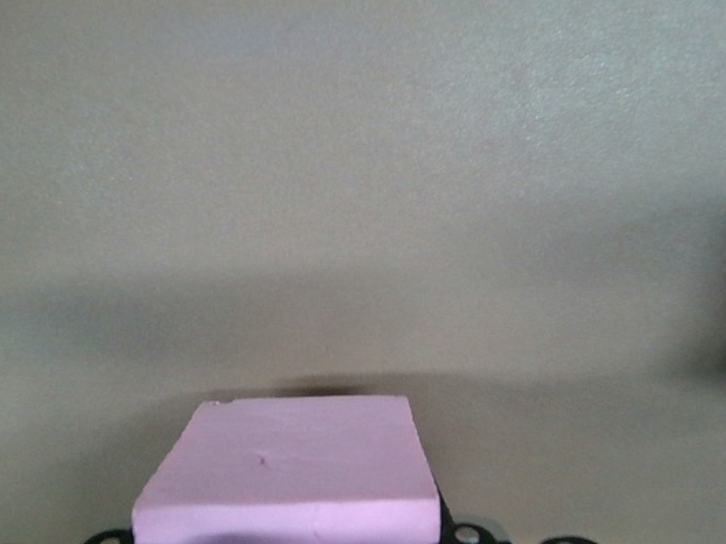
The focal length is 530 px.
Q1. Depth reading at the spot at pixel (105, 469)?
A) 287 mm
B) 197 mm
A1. B) 197 mm

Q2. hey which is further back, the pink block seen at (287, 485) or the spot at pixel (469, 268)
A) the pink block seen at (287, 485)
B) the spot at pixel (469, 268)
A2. B) the spot at pixel (469, 268)

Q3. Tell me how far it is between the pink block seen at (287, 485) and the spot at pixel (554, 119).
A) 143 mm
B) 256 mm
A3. A) 143 mm

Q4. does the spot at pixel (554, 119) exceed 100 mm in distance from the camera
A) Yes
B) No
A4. A) Yes

